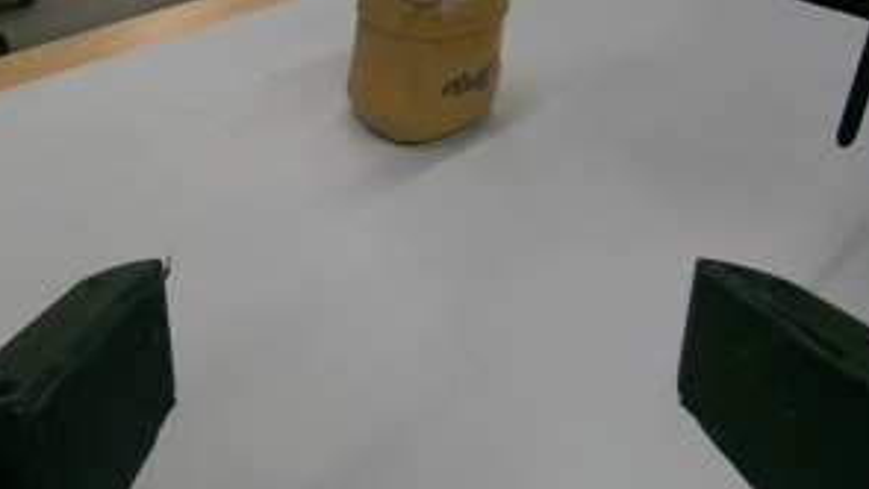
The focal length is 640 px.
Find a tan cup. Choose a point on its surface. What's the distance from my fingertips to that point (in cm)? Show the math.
Where the fingertips would meet: pixel (414, 297), depth ~ 11.4 cm
Tan cup: pixel (422, 86), depth ~ 32.2 cm
Forward = object depth - fingertip depth = 32.2 - 11.4 = 20.8 cm
Right of the fingertips ~ 2.2 cm
Down from the fingertips ~ -9.2 cm
Distance = sqrt(forward**2 + right**2 + down**2) = sqrt(20.8**2 + 2.2**2 + (-9.2)**2) = 22.8 cm
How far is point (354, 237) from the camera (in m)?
0.296
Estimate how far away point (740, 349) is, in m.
0.084
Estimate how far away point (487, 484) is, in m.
0.208
